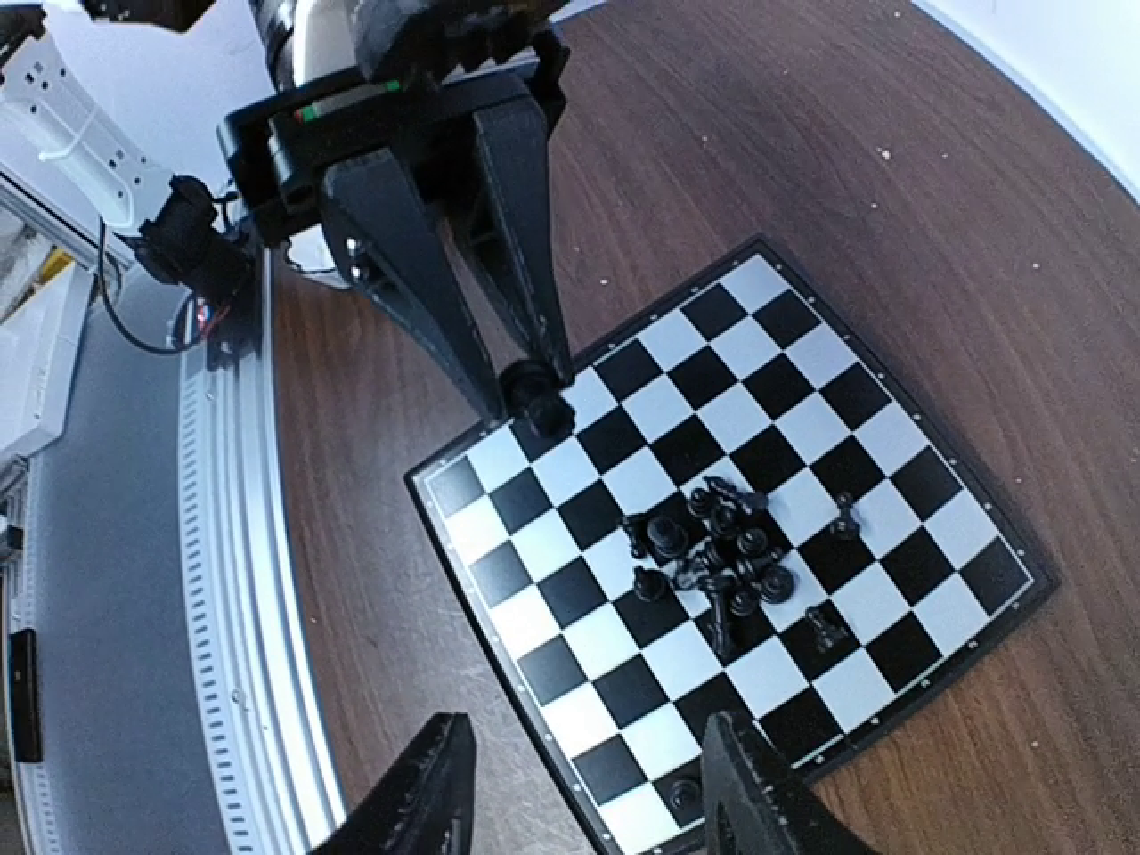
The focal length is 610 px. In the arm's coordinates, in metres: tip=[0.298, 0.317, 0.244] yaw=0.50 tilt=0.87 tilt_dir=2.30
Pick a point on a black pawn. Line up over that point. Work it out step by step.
Black pawn: at (667, 535)
Going straight down, the gripper lands at: (702, 699)
Offset right in the image ≈ -0.013 m
Offset up in the image ≈ 0.085 m
Image right, in the arm's axes = (cos(yaw), sin(yaw)) = (cos(0.50), sin(0.50)) = (0.878, 0.479)
Image up, in the arm's axes = (-sin(yaw), cos(yaw)) = (-0.479, 0.878)
Move = offset right · image right + offset up · image up = -0.013 · (0.878, 0.479) + 0.085 · (-0.479, 0.878) = (-0.052, 0.068) m
New position = tip + move = (0.298, 0.317) + (-0.052, 0.068) = (0.246, 0.385) m
Distance to move = √((-0.052)² + 0.068²) = 0.086 m
Lined up before the move (within 0.02 m)? 0.086 ≥ 0.02, so no
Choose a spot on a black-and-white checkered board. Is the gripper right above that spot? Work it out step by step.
Black-and-white checkered board: at (738, 382)
Going straight down, the gripper lands at: (702, 699)
Offset right in the image ≈ 0.034 m
Offset up in the image ≈ 0.171 m
Image right, in the arm's axes = (cos(yaw), sin(yaw)) = (cos(0.50), sin(0.50)) = (0.878, 0.479)
Image up, in the arm's axes = (-sin(yaw), cos(yaw)) = (-0.479, 0.878)
Move = offset right · image right + offset up · image up = 0.034 · (0.878, 0.479) + 0.171 · (-0.479, 0.878) = (-0.052, 0.166) m
New position = tip + move = (0.298, 0.317) + (-0.052, 0.166) = (0.246, 0.483) m
Distance to move = √((-0.052)² + 0.166²) = 0.174 m
Lined up (within 0.02 m)? 0.174 ≥ 0.02, so no
